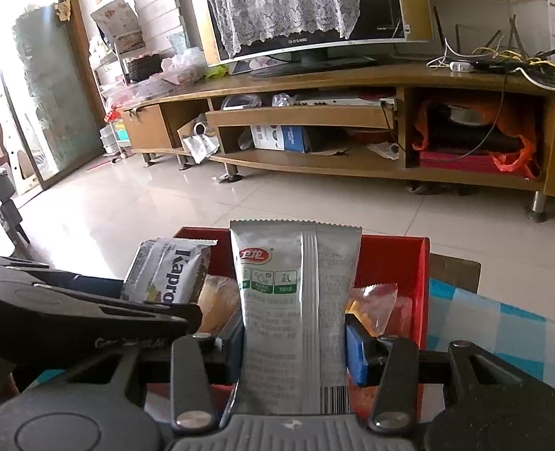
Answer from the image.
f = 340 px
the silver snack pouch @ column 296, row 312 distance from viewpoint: 5.1 inches.
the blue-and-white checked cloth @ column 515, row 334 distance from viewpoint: 9.9 inches.
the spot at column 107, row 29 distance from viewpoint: 59.8 inches.
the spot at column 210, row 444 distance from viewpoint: 1.9 inches.
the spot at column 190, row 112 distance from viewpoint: 60.0 inches.
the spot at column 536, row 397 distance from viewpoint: 1.9 inches.
